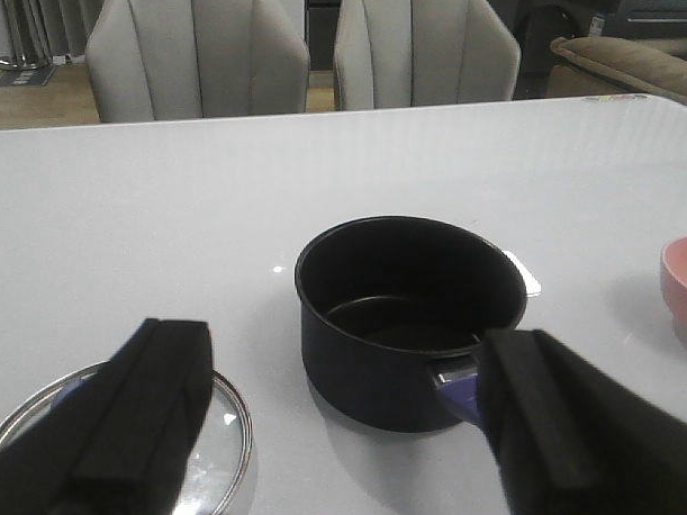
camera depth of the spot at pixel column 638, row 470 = 73 mm.
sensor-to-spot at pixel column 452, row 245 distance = 457 mm.
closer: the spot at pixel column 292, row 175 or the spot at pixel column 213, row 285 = The spot at pixel column 213, row 285.
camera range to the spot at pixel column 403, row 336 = 475 mm.
